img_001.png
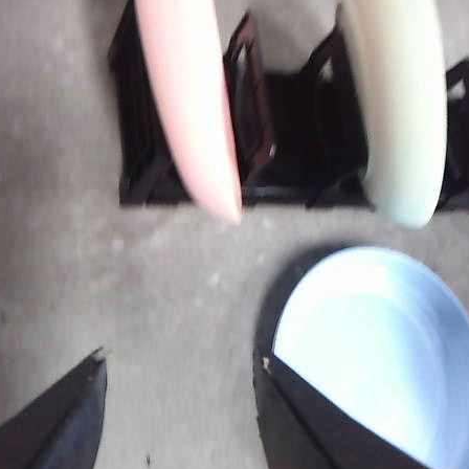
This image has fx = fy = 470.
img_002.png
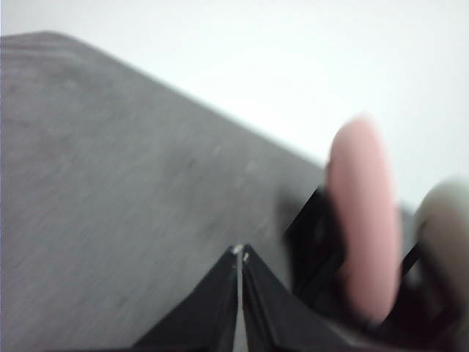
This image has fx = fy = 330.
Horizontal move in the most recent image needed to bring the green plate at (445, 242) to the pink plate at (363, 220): left.
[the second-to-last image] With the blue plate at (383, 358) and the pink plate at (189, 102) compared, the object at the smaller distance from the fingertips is the pink plate.
